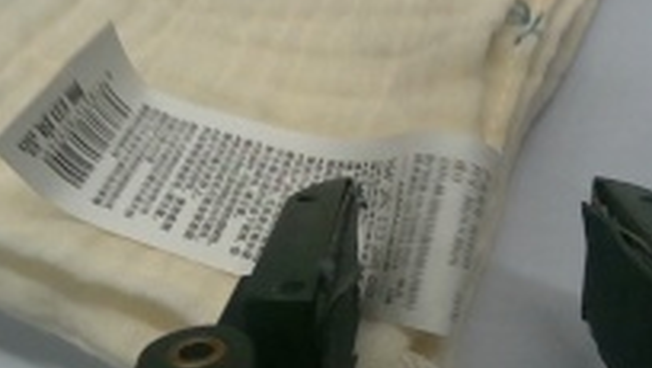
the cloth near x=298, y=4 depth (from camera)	0.168 meters
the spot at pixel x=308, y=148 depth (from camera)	0.131 meters
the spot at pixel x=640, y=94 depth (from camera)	0.138 meters
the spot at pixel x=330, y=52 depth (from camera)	0.154 meters
